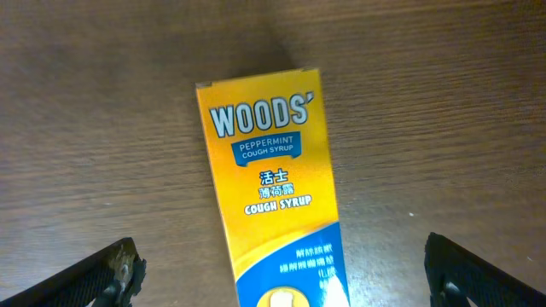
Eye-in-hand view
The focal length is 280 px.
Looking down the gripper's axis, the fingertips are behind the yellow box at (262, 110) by 5 cm.
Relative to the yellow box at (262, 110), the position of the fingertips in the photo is lower.
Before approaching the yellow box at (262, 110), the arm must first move 0 cm left and 4 cm up.
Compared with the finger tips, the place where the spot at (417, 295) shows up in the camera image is lower.
